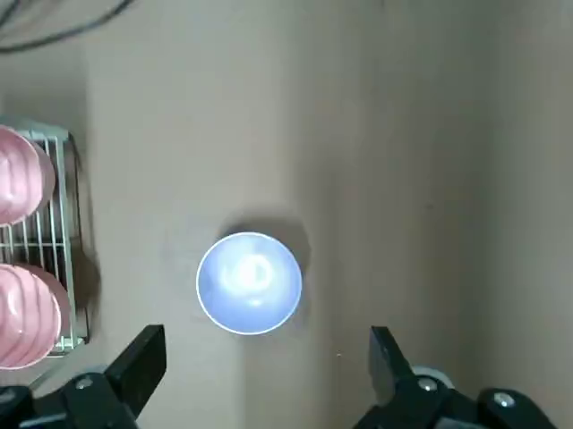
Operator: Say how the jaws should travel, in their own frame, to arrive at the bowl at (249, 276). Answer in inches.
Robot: left 2.1, down 2.9, forward 13.2
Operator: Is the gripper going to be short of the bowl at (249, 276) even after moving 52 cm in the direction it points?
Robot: No
